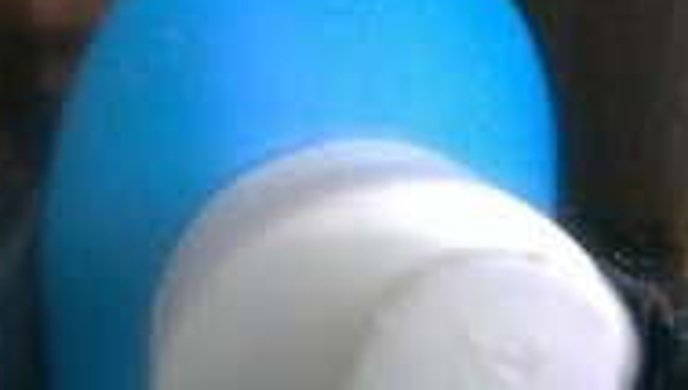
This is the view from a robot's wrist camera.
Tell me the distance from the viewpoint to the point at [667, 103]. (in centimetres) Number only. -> 9.7
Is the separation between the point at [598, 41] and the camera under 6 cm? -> No.
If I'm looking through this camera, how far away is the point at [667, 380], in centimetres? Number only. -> 7.3
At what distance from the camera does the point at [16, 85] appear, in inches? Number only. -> 7.1
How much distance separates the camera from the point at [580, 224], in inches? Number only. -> 3.4
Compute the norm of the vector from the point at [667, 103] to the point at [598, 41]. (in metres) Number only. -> 0.013
